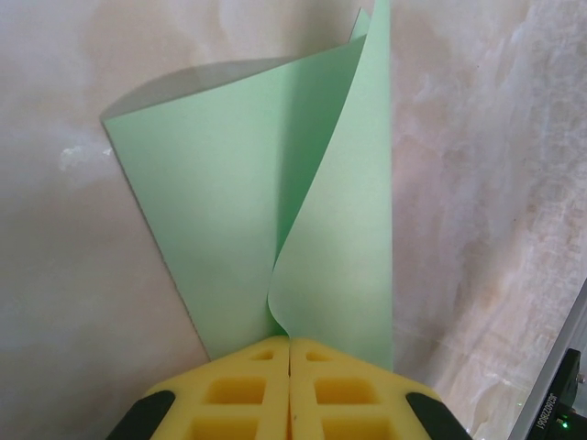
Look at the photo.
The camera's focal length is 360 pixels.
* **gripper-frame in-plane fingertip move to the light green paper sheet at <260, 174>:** left by 0.007 meters and up by 0.047 meters
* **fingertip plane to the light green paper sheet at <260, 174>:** 0.007 meters
